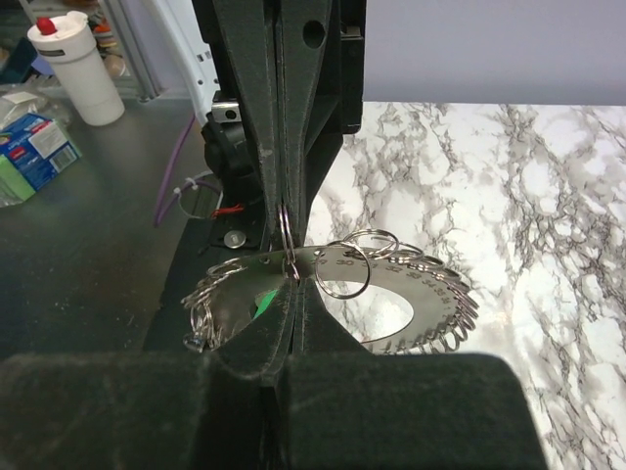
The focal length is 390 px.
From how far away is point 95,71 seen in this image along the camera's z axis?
0.635 meters

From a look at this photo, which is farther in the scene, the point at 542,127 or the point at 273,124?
the point at 542,127

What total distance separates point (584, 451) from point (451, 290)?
1.063ft

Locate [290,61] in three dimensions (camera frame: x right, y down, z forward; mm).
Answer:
(-9, -65, 142)

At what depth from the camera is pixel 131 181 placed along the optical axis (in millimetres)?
608

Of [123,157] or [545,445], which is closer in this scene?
[545,445]

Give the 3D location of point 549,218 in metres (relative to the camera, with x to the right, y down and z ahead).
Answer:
(0.326, -0.025, 0.531)

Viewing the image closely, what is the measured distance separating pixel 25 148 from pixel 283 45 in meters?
0.596

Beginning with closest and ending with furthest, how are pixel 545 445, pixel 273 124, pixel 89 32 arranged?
pixel 273 124 < pixel 545 445 < pixel 89 32

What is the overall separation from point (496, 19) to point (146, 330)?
703mm

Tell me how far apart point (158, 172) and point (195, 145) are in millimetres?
81

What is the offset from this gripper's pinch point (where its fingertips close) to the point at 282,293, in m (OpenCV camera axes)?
(-0.005, -0.001, -0.024)

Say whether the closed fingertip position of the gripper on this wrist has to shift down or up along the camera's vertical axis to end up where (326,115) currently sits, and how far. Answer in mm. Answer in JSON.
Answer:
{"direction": "up", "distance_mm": 74}

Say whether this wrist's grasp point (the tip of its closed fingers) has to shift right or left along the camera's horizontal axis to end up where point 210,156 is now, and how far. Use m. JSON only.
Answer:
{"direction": "left", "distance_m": 0.126}

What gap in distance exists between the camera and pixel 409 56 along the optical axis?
682 mm

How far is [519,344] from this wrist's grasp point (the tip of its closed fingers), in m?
0.375

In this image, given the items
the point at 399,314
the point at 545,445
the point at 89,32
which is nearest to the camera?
the point at 545,445

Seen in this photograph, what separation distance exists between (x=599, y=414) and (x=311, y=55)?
0.442 meters

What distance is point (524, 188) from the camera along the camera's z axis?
1.860ft

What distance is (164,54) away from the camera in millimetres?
716

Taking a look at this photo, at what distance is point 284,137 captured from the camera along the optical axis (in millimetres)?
145

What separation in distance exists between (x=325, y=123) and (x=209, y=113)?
316mm

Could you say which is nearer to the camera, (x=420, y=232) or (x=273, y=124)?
(x=273, y=124)

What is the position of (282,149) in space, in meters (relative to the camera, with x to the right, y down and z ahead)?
(-0.013, -0.033, 0.146)

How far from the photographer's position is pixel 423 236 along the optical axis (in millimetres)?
521

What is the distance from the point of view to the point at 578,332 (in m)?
0.430

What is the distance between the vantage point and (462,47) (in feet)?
2.176
